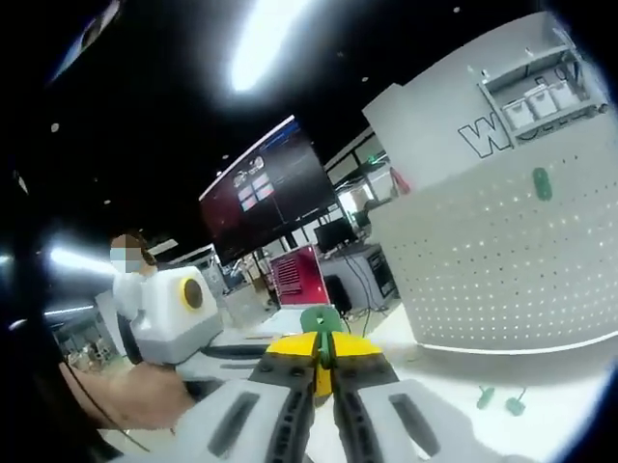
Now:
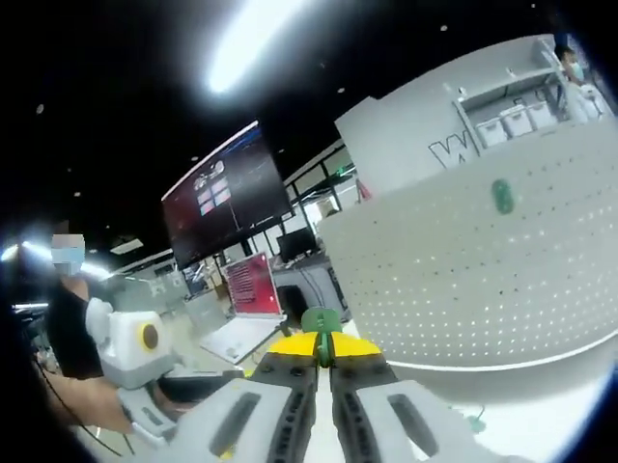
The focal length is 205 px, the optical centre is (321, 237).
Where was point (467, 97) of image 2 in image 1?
[491, 79]
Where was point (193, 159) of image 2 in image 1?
[224, 157]
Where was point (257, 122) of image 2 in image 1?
[293, 117]
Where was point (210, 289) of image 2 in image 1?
[249, 283]
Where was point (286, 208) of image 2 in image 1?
[331, 200]
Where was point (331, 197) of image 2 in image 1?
[365, 185]
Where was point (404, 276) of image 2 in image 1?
[453, 261]
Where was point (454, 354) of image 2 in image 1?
[498, 337]
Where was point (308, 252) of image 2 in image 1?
[346, 241]
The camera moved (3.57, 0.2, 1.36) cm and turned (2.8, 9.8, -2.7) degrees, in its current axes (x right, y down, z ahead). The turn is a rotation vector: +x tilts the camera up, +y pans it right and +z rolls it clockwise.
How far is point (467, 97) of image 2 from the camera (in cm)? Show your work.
Match in image 1: (491, 79)
Lens distortion: too large to triangulate
Depth ≈ 124.1 cm
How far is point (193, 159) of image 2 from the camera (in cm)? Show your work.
Match in image 1: (224, 157)
Lens distortion: too large to triangulate
Depth ≈ 249.5 cm
